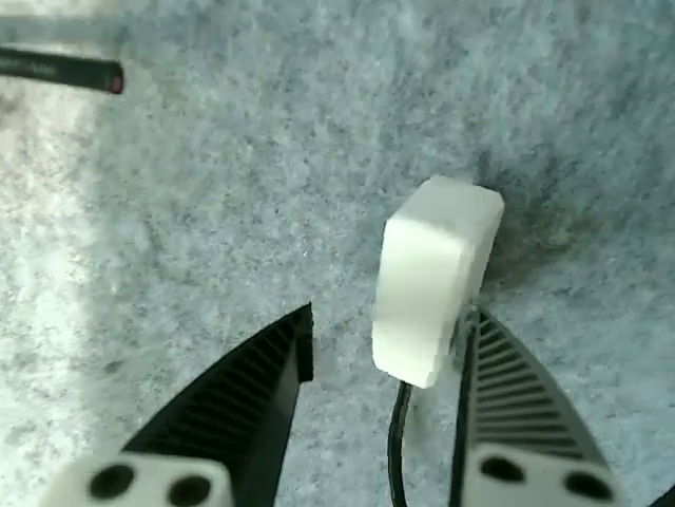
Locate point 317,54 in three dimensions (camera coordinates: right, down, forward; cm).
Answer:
(-0.5, -4.5, 10.9)

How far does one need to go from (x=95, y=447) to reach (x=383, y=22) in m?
0.176

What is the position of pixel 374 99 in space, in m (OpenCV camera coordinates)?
(0.009, -0.037, 0.115)

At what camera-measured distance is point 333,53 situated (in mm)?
109

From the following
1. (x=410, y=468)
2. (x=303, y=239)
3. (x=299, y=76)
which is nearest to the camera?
(x=299, y=76)

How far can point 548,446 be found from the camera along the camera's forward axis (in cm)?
8.0

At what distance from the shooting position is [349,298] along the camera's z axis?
0.486ft

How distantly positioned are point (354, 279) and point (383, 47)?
0.215ft

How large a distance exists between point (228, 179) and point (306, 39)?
4.0cm

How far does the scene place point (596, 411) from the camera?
7.23 inches

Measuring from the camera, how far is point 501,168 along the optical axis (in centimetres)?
12.7

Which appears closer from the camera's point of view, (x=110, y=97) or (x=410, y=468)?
(x=110, y=97)

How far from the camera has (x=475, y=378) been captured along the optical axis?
9.8 centimetres

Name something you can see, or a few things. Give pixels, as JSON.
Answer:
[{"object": "white socket block", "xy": [432, 276]}]

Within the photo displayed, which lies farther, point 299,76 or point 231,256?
point 231,256

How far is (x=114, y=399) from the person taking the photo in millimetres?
167

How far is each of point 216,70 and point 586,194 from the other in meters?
0.103

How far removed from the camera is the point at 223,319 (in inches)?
5.90
